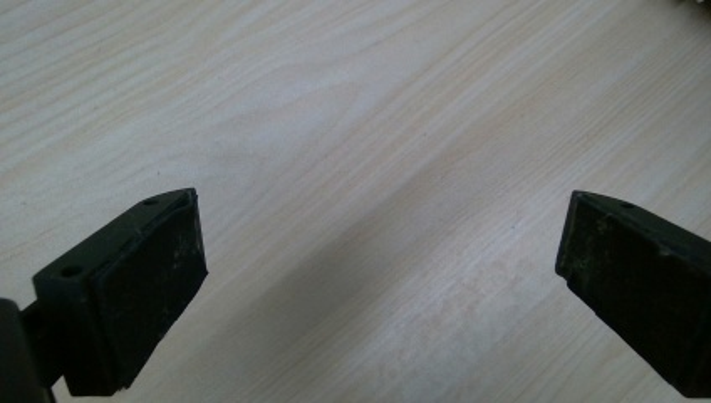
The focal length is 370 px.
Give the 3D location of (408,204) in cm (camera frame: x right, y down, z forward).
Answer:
(2.4, 0.1, 17.0)

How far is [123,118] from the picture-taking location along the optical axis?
6.27 inches

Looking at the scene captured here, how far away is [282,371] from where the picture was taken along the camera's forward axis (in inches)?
5.90

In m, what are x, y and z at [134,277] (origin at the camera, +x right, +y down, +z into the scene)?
(-0.040, 0.014, 0.066)

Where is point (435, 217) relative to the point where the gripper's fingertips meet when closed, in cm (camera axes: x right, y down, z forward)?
(2.7, 0.5, 5.9)

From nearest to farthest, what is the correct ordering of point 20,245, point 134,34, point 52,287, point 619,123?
point 52,287, point 20,245, point 134,34, point 619,123

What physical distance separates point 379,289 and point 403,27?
0.131m

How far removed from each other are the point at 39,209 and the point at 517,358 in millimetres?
215

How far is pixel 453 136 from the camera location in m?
0.179

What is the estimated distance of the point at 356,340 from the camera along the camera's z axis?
15.6cm

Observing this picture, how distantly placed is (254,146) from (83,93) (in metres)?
0.078

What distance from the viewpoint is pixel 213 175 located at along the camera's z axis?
16.0 cm

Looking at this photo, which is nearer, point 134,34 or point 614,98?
point 134,34

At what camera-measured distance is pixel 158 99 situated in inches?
6.41

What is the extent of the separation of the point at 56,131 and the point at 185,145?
0.175 feet

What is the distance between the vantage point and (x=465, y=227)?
172 millimetres

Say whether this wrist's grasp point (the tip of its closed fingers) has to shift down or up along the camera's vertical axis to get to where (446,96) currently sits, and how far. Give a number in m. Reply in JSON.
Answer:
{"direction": "up", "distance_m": 0.055}

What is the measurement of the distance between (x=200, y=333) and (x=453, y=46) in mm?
181

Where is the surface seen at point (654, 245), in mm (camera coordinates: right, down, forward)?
(57, 8, 69)

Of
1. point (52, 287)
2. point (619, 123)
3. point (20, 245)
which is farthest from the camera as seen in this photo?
point (619, 123)

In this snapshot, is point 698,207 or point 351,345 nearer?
point 351,345

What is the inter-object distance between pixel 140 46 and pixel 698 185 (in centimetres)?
28.6

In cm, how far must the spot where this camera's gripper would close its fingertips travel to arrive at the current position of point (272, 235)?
6.8

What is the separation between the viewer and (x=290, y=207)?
16.2cm

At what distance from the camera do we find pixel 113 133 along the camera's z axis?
0.517ft

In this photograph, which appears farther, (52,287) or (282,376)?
(282,376)

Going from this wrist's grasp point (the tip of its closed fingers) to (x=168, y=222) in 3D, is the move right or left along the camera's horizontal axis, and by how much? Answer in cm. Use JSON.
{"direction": "left", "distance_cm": 4.9}
